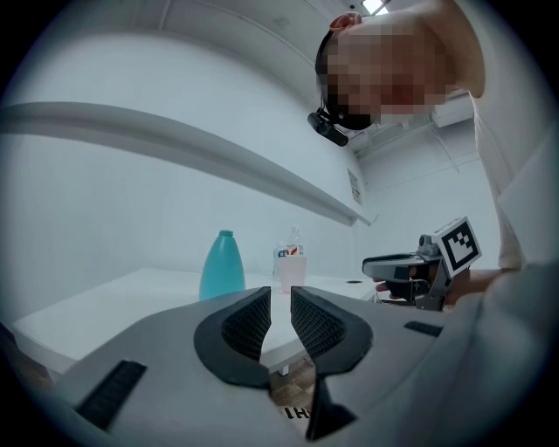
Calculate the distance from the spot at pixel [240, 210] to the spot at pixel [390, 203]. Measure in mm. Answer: 2606
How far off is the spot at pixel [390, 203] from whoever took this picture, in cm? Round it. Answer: 202
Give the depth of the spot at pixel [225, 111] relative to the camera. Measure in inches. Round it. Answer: 24
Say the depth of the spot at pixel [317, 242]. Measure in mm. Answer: 1144
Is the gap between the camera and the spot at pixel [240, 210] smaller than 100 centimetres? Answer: yes
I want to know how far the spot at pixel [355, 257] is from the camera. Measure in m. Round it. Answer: 1.66
